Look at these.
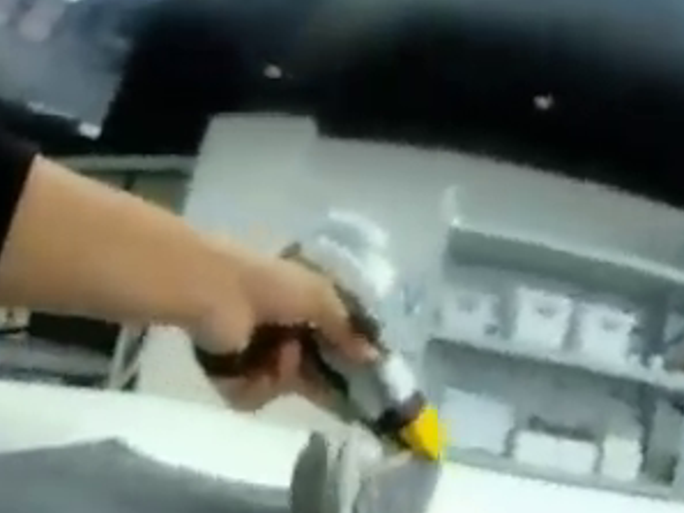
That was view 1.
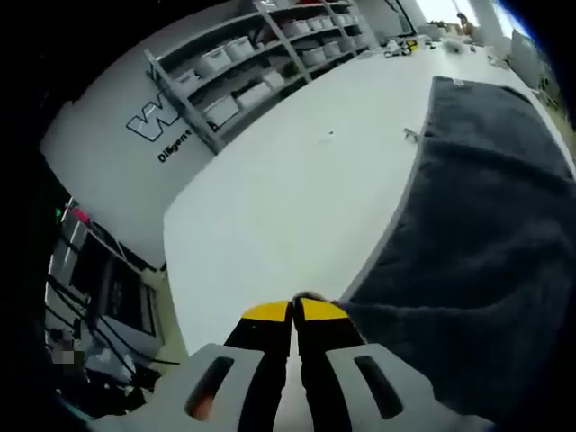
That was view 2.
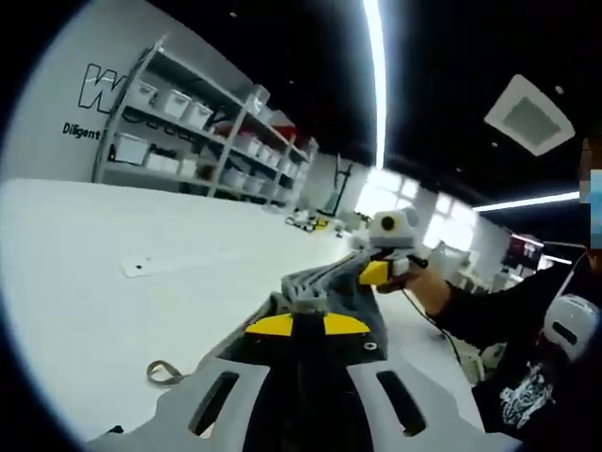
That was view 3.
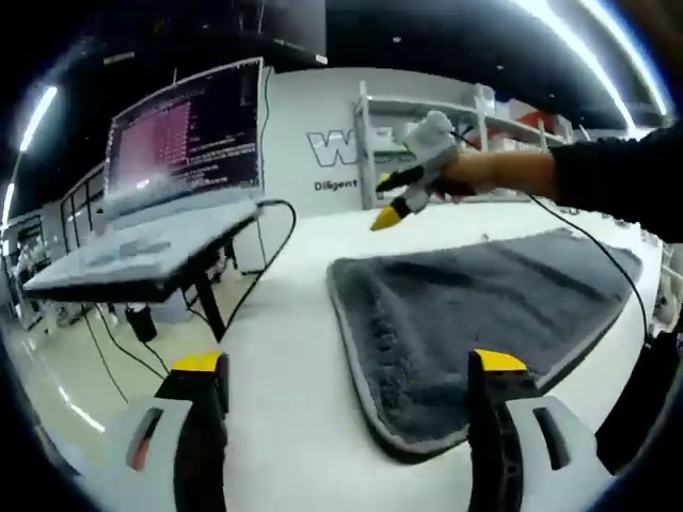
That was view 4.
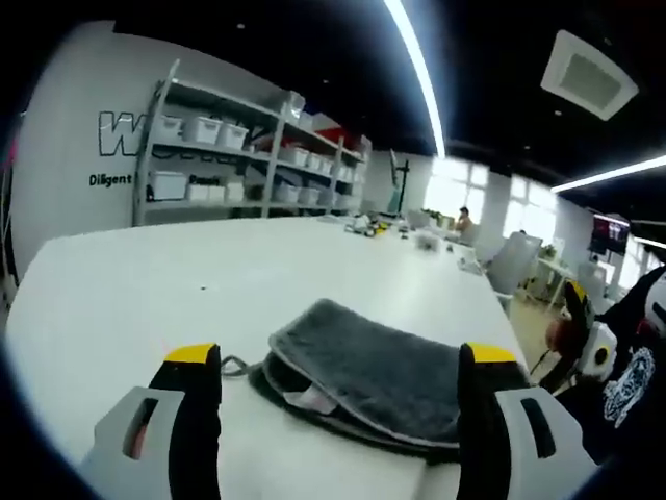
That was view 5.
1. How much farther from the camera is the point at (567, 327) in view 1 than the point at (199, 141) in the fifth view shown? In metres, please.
0.72 meters.
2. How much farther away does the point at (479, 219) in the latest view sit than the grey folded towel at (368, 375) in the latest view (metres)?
4.88 meters.
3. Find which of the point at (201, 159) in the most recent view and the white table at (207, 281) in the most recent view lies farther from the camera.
The point at (201, 159) in the most recent view.
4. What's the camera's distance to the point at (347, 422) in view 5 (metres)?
0.15 meters.
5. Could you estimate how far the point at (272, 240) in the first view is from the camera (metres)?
3.07 meters.
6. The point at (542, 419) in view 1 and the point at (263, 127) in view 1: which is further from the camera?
The point at (263, 127) in view 1.
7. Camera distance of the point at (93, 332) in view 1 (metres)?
3.20 meters.
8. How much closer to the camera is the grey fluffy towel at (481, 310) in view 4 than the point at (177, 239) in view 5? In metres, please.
0.36 meters.
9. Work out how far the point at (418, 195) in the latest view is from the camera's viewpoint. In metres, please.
5.77 meters.
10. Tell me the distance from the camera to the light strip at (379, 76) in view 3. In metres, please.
1.69 meters.
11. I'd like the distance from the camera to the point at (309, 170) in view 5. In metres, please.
3.09 meters.
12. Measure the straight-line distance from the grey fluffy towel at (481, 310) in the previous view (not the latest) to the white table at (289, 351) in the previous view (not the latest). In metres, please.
0.21 meters.
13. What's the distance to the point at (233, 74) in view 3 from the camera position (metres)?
2.41 meters.
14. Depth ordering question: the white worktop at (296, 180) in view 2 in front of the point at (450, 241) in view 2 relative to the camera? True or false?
False.
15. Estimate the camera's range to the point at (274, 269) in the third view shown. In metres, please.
0.47 meters.
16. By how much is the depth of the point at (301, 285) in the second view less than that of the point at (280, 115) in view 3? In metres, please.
3.88 meters.
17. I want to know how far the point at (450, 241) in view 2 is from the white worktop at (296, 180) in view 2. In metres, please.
0.26 meters.
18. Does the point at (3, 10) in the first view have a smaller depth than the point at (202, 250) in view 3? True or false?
False.
